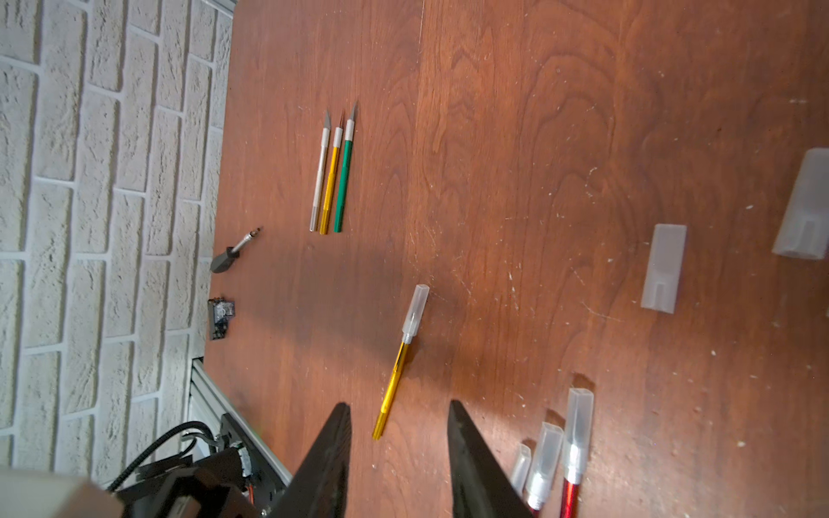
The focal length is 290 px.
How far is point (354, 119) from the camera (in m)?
0.313
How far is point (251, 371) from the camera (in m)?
0.446
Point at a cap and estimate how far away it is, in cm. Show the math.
Location: (421, 290)
Opposite edges: (405, 342), (423, 284)
Span in pixels = √((423 − 405)² + (342 − 284)²) = 61 px
Actual span ≈ 4.8 cm
Distance = focal length × actual span ÷ span in pixels = 290 × 4.8 ÷ 61 = 22.8 cm
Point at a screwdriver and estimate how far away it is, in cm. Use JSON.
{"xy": [226, 257], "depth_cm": 50.2}
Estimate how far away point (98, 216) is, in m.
0.513
